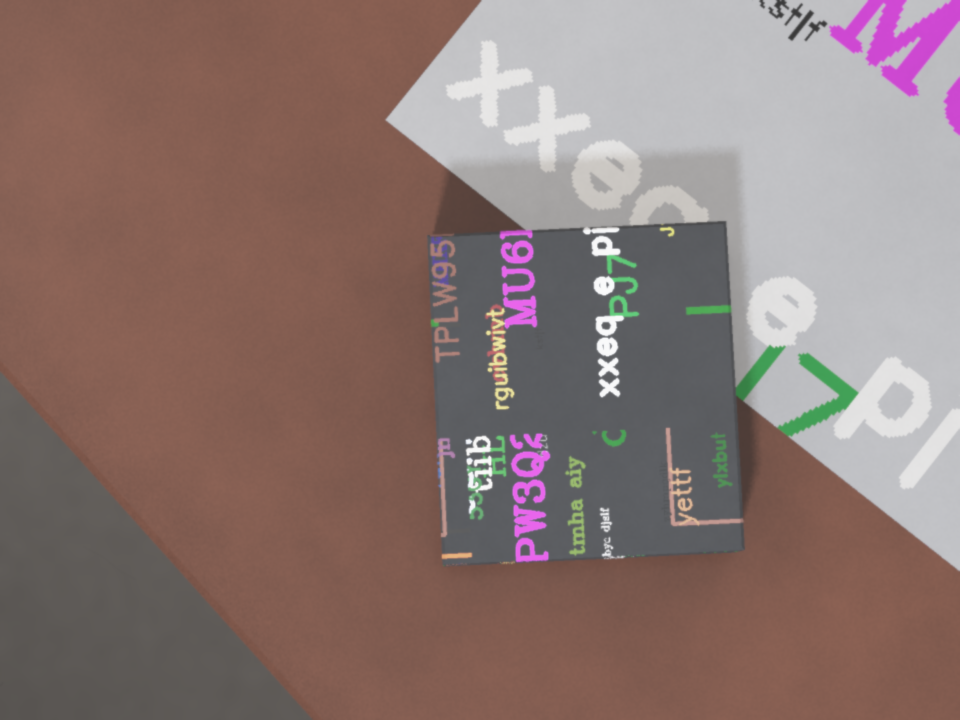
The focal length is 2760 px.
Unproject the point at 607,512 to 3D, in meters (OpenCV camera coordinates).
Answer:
(0.031, 0.037, 0.668)

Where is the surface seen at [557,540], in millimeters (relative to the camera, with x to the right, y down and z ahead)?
(19, 44, 667)

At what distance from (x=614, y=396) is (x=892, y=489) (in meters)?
0.080

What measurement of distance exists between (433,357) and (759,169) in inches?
4.00

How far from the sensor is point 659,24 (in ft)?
2.327

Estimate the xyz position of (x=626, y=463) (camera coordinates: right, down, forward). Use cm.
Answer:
(3.5, 2.5, 66.9)

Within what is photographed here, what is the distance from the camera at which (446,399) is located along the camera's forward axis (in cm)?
67.0

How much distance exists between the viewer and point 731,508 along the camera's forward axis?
2.192ft

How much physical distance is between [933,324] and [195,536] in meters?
0.195

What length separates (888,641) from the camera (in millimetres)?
695

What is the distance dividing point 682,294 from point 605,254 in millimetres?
21

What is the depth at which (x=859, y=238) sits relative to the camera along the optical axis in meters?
0.704

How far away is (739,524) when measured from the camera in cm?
66.8

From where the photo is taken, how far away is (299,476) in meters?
0.699

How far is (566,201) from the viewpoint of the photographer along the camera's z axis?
70.5 cm

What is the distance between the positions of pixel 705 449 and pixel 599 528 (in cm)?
3.2

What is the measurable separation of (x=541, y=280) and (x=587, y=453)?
0.044 m

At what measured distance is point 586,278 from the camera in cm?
67.3
